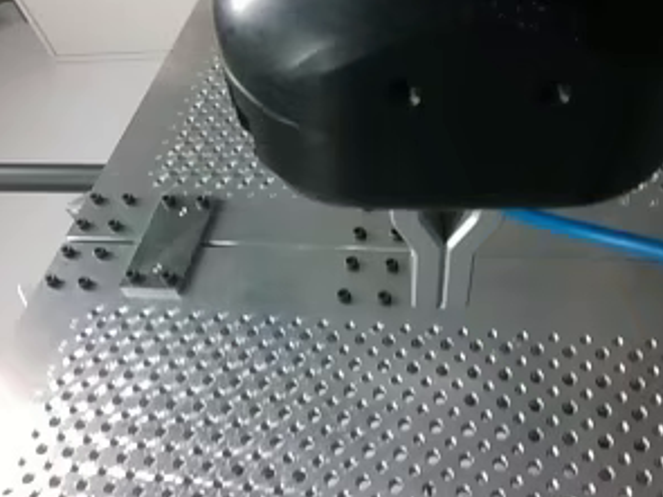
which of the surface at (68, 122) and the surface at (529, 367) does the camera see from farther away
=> the surface at (68, 122)
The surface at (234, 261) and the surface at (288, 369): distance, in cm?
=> approx. 11.2 centimetres
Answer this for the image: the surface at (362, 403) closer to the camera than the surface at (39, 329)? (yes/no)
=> yes
